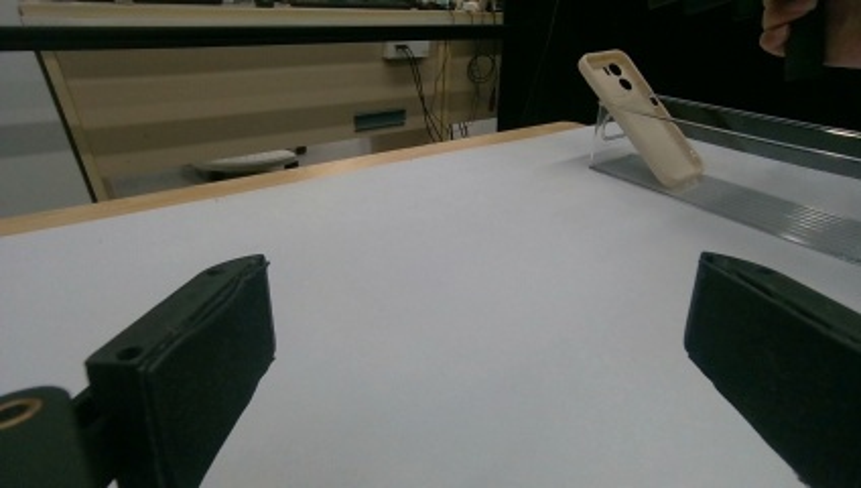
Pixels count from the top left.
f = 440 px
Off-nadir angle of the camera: 62°
